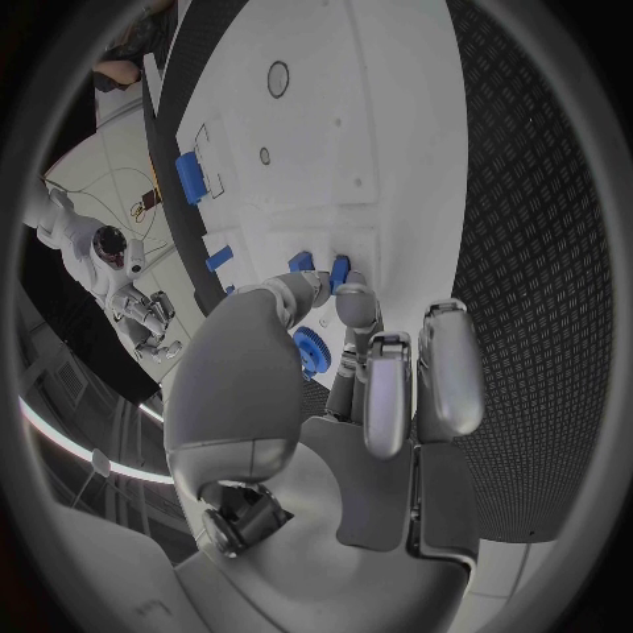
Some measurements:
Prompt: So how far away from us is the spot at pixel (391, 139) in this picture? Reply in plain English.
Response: Roughly 7.5 centimetres from the viewpoint.

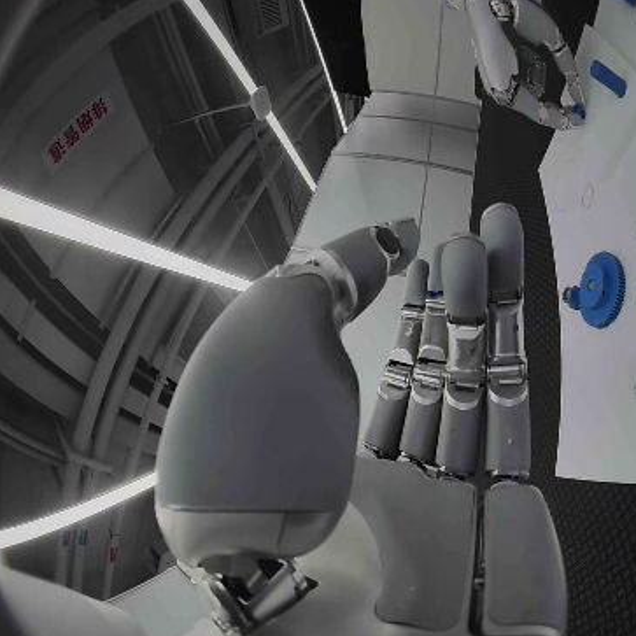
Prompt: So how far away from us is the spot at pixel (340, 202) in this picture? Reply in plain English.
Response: Roughly 156.1 centimetres from the viewpoint.

